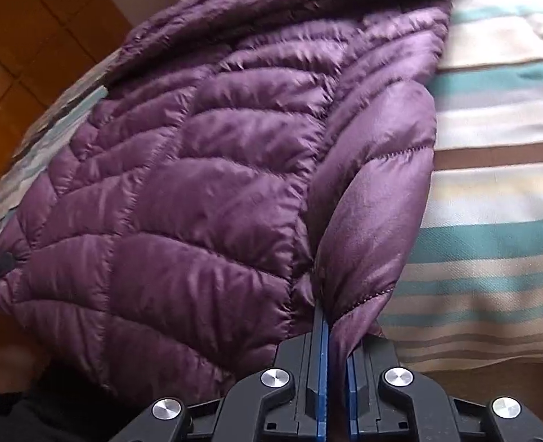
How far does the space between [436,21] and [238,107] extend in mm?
167

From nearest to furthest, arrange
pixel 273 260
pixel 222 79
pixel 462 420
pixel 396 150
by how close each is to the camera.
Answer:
pixel 462 420
pixel 396 150
pixel 273 260
pixel 222 79

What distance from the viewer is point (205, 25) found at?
0.342m

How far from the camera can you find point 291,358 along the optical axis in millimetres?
92

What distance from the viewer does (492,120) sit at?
0.169m

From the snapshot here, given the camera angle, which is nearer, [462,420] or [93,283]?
[462,420]

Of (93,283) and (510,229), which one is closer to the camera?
(510,229)

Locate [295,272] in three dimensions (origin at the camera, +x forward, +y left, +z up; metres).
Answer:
(0.154, -0.010, -0.023)

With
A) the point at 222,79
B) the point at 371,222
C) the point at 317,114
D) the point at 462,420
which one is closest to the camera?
the point at 462,420

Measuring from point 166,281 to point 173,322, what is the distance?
0.023 m

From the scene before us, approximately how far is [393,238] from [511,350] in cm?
11.4

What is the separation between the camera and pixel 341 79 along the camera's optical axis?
0.708ft

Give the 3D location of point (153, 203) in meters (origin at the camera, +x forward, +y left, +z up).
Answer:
(0.223, 0.079, 0.012)

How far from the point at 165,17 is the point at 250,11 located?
7.03 inches

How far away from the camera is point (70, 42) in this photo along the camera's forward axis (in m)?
1.282

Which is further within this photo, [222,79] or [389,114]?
[222,79]

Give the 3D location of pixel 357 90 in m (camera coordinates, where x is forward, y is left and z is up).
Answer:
(0.194, -0.049, 0.079)

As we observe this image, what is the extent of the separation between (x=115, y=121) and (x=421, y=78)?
32.0cm

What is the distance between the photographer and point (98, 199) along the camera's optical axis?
0.265 meters

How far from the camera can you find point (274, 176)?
0.624 feet

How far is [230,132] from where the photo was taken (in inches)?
8.91

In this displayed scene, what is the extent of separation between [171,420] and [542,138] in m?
0.213

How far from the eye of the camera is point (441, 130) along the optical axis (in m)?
0.183
